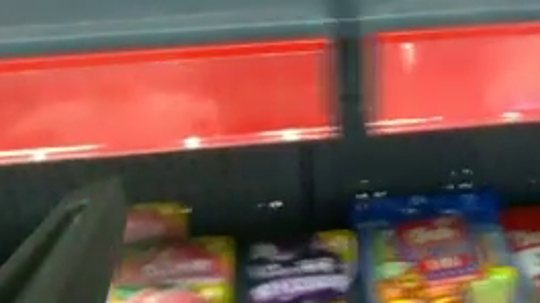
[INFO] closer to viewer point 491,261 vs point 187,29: point 187,29
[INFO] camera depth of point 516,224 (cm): 72
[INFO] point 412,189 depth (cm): 73
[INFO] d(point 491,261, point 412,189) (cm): 12
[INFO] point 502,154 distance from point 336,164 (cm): 18
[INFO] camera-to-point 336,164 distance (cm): 70
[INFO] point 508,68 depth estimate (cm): 27
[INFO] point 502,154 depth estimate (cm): 71
